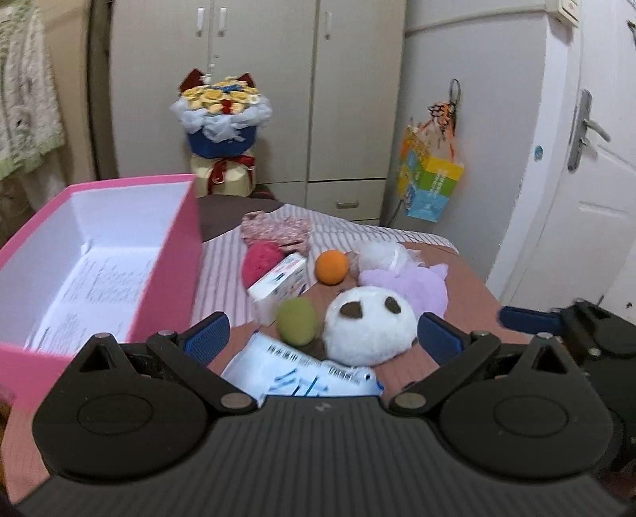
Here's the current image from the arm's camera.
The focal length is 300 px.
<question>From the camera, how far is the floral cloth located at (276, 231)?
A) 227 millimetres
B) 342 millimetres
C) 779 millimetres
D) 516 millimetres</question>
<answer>B</answer>
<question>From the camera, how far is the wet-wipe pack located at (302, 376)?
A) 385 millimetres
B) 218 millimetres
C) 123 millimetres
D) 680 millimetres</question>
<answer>B</answer>
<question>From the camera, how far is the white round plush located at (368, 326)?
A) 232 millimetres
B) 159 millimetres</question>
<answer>A</answer>
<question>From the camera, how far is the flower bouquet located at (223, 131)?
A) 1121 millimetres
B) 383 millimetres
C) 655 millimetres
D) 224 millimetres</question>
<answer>C</answer>
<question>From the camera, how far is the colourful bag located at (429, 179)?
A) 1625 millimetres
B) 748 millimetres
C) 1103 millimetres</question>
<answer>B</answer>
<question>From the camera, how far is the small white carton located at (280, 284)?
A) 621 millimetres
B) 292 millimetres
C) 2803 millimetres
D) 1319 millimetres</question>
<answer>B</answer>
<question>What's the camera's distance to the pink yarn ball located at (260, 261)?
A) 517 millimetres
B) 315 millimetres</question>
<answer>B</answer>
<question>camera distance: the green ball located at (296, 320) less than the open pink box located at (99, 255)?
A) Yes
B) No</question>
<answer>A</answer>
